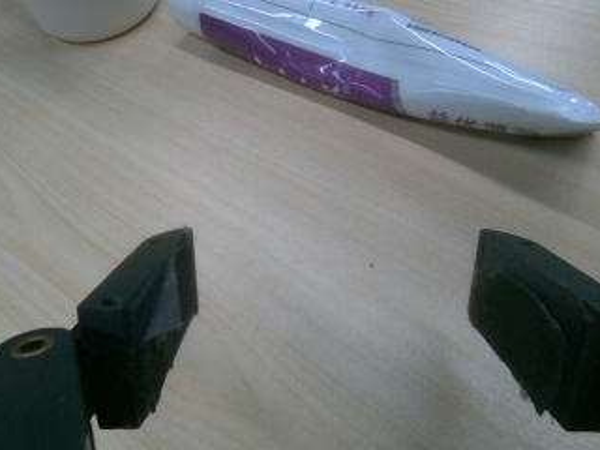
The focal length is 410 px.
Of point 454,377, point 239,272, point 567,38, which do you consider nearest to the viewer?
point 454,377

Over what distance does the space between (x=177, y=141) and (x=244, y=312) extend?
0.086 metres

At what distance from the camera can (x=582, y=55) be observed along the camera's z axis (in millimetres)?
184

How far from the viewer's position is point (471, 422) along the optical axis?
115 millimetres

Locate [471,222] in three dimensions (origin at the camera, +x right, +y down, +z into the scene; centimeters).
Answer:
(6.1, -0.1, 14.6)

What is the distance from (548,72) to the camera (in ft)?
0.592

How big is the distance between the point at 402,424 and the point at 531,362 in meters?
0.053

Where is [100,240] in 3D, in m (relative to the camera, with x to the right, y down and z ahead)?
(-0.077, 0.006, 0.157)

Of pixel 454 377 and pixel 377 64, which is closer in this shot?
pixel 454 377

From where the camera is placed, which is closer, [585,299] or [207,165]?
[585,299]

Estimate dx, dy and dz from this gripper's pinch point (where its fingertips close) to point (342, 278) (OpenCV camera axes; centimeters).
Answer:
(0.7, 1.2, 2.8)

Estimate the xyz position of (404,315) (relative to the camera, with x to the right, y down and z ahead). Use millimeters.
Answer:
(33, 29, 132)

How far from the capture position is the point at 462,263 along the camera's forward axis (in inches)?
5.47

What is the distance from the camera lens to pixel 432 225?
0.483ft

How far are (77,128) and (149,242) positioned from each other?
132 mm

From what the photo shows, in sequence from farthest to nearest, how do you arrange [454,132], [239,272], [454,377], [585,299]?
1. [454,132]
2. [239,272]
3. [454,377]
4. [585,299]

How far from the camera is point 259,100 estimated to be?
7.38 inches

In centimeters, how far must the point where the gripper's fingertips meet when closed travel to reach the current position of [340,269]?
3.1

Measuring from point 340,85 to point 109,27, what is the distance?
134mm

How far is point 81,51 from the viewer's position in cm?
22.0

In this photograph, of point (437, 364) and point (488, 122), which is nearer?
point (437, 364)

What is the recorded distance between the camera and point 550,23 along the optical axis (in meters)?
0.197

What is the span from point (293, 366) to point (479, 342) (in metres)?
0.058

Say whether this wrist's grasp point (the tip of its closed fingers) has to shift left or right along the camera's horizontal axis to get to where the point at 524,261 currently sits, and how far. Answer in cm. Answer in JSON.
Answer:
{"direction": "right", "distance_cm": 3.5}

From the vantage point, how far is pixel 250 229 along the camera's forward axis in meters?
0.153

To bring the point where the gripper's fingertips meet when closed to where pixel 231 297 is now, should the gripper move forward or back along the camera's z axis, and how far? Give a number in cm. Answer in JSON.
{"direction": "forward", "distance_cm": 2.8}
